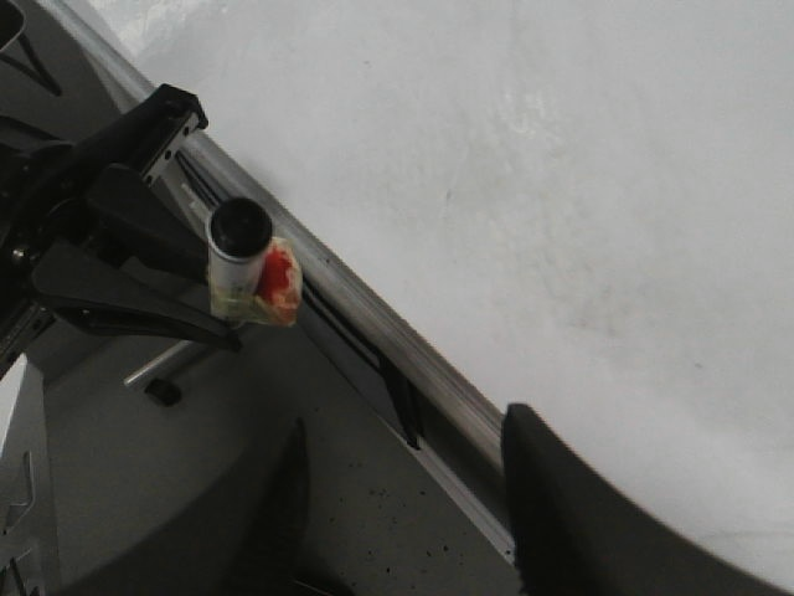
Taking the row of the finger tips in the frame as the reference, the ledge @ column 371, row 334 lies above it.
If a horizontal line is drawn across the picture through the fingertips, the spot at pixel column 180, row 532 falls below it.
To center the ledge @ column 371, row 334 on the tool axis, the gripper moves 1.3 cm left and 5.7 cm down.
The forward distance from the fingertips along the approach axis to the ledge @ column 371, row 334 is 17.3 cm.
